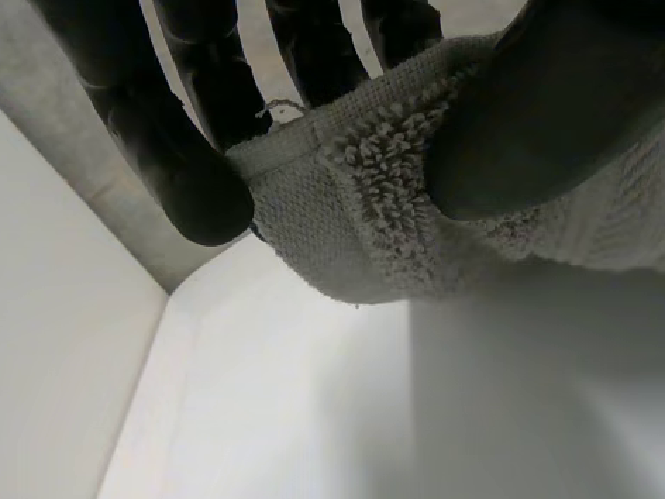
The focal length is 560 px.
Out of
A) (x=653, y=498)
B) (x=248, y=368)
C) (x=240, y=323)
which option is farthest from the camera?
(x=240, y=323)

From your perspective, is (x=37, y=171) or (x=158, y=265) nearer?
(x=37, y=171)

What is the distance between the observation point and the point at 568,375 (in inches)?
8.51

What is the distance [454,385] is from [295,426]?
100 mm

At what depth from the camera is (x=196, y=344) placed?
490 millimetres

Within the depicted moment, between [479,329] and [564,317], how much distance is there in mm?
44

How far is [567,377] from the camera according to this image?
21.6cm

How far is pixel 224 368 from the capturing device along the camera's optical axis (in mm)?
419

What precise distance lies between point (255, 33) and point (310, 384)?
0.417 m

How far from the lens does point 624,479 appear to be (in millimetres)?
170

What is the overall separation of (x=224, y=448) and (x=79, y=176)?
417 millimetres

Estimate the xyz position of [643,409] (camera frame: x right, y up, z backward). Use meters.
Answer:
(0.108, -0.056, -0.184)

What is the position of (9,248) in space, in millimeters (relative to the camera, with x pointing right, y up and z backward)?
(-266, 1, -471)

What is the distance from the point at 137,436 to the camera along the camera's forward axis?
424 millimetres

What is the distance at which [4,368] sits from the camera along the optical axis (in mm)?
393

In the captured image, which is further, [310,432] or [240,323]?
[240,323]

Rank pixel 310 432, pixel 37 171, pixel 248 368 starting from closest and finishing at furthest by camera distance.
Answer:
1. pixel 310 432
2. pixel 248 368
3. pixel 37 171

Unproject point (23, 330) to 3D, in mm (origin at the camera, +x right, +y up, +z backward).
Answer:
(-232, -61, -429)

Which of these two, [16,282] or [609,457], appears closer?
[609,457]

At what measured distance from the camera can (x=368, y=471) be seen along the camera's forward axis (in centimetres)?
24.5

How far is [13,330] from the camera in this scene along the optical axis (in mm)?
421

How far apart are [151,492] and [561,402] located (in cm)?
25.9

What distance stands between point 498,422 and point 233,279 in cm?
38.7
